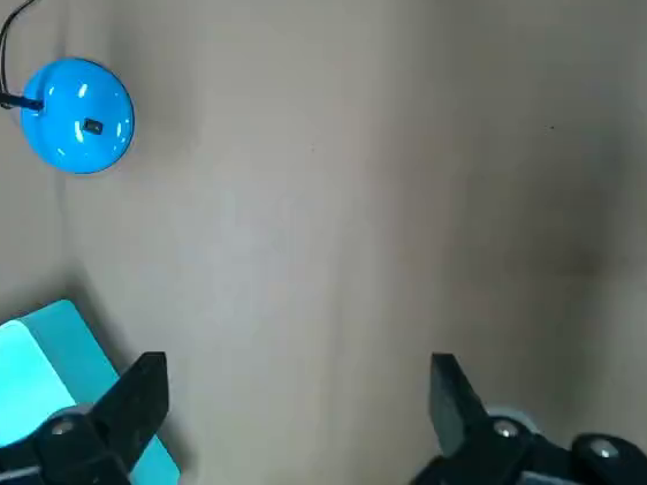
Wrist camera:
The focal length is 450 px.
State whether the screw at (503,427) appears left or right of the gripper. right
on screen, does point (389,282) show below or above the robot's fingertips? above
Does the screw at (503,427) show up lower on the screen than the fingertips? yes
